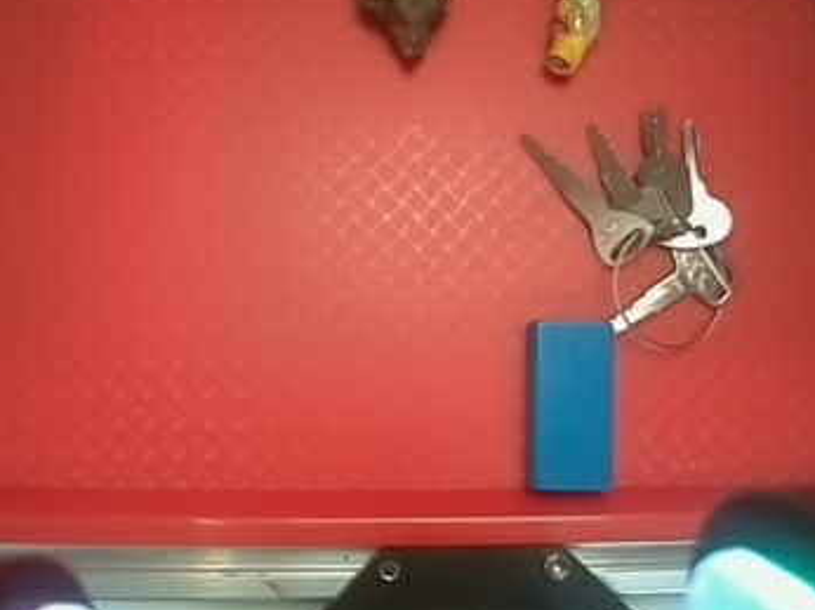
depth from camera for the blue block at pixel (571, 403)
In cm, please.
Depth: 28.1 cm.
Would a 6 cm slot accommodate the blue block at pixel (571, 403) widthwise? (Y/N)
Y
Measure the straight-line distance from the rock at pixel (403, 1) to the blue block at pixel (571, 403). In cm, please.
It's about 15.6 cm.
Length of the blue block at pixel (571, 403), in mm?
Roughly 62 mm.
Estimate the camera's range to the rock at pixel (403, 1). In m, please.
I'd estimate 0.275 m.
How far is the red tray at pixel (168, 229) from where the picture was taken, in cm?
It's 29.8 cm away.
